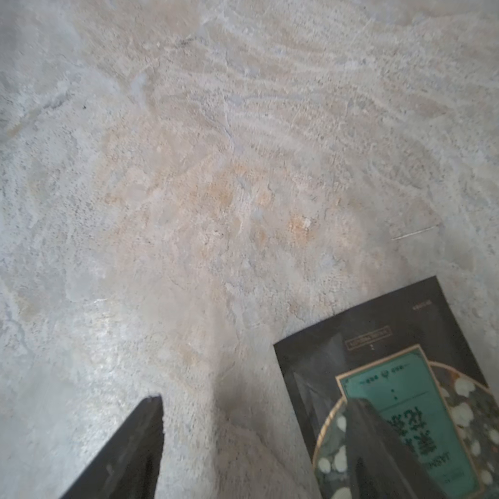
1. how far is the teal bag located at x=395, y=371 in front of gripper along the direction its pointing
I need it in mm. Tell me briefly.
The teal bag located at x=395, y=371 is 31 millimeters ahead.
2. Side of the teal bag located at x=395, y=371 with respect to the end effector: left or right? Tell me briefly.
For the teal bag located at x=395, y=371, it's right.
